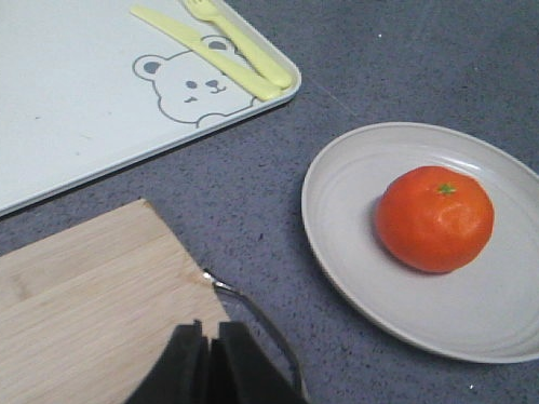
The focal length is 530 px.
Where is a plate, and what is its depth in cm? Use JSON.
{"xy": [483, 312], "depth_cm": 35.4}
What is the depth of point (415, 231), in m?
0.335
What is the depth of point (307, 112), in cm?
45.6
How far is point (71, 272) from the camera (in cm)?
31.8
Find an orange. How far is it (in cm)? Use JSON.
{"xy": [435, 213], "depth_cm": 33.1}
